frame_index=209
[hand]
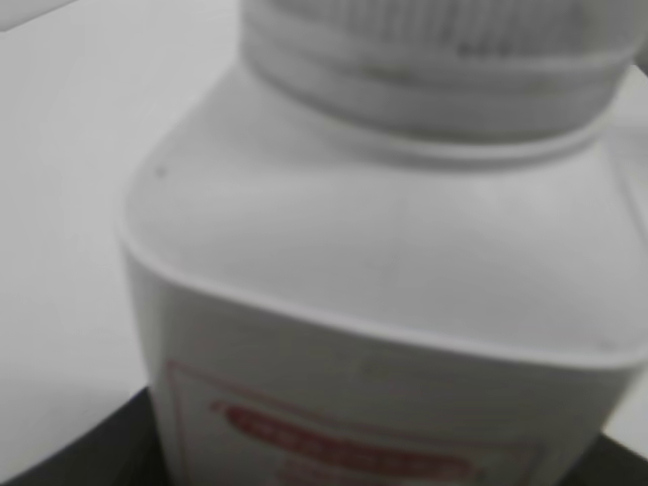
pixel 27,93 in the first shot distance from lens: 31 cm
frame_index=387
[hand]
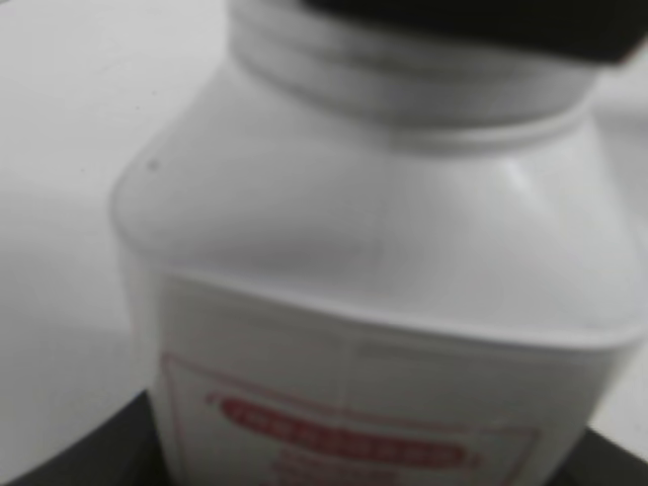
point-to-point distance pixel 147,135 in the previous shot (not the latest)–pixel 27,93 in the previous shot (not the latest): 8 cm
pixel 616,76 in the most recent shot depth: 32 cm
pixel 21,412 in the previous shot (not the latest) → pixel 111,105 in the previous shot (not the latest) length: 21 cm
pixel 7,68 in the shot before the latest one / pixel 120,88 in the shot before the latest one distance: 7 cm
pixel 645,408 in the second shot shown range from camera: 14 cm
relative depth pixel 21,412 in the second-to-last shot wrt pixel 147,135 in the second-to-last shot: -14 cm
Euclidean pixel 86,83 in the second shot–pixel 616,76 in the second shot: 32 cm
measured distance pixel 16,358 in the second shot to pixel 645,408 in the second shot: 17 cm
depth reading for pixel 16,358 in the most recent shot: 14 cm
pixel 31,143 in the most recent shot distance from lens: 22 cm
